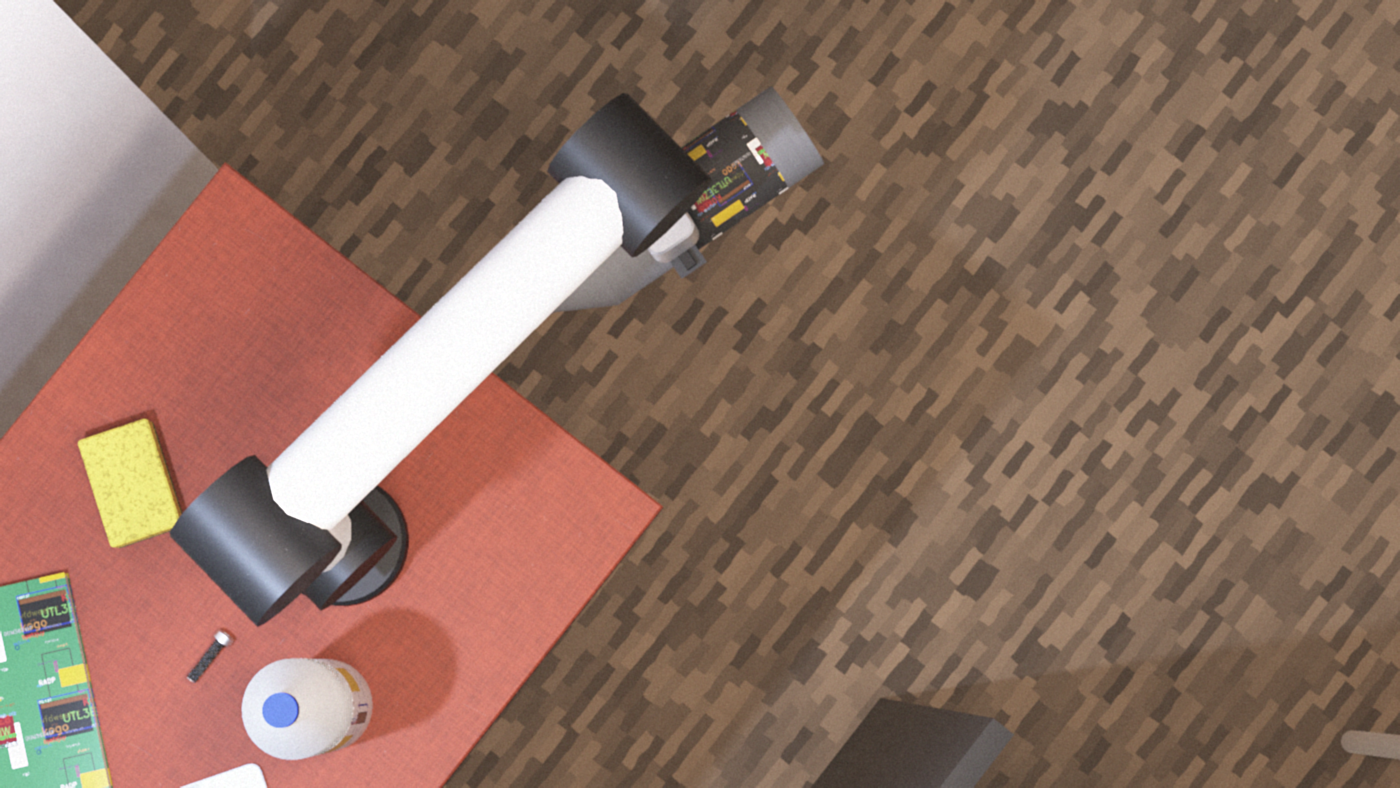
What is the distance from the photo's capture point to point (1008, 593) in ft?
12.265

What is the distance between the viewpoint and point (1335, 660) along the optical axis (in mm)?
3730

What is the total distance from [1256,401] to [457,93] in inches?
42.88

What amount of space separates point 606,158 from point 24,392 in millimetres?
1254

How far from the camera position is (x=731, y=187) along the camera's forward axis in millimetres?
2723

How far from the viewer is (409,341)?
242.7cm

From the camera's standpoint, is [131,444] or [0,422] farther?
[0,422]

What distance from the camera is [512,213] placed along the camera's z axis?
3.784m

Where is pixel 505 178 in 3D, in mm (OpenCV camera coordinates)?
(-248, -275, 3788)

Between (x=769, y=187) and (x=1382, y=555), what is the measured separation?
134.2 centimetres

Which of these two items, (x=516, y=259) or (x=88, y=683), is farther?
(x=88, y=683)

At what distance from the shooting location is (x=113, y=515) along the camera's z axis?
281.2 cm

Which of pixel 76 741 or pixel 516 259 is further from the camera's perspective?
pixel 76 741

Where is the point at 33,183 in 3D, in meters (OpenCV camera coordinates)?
(-0.665, -0.210, 2.963)

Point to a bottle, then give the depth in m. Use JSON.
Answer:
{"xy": [306, 707], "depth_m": 2.548}

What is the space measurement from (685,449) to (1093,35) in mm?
745

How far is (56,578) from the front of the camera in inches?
111.00

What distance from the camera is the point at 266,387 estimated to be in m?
2.854
